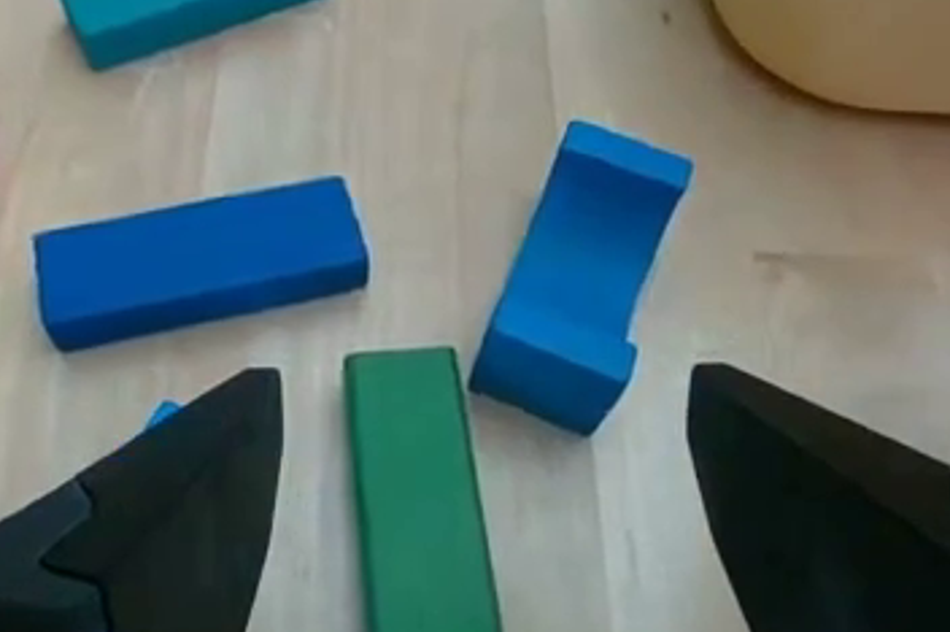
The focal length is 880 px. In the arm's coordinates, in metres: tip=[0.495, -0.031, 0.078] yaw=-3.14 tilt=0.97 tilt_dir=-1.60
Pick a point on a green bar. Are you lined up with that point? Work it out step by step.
Green bar: at (422, 509)
Going straight down, the gripper lands at: (439, 552)
Offset right in the picture ≈ -0.003 m
Offset up in the picture ≈ 0.008 m
Picture right, in the arm's axes = (cos(yaw), sin(yaw)) = (cos(-3.14), sin(-3.14)) = (-1.000, -0.002)
Picture up, in the arm's axes = (-sin(yaw), cos(yaw)) = (0.002, -1.000)
Move = offset right × picture right + offset up × picture up = -0.003 × (-1.000, -0.002) + 0.008 × (0.002, -1.000) = (0.003, -0.008) m
Target = tip + move = (0.495, -0.031) + (0.003, -0.008) = (0.498, -0.039) m
Distance to move = √(0.003² + (-0.008)²) = 0.009 m
Lined up (within 0.02 m)? 0.009 < 0.02, so yes
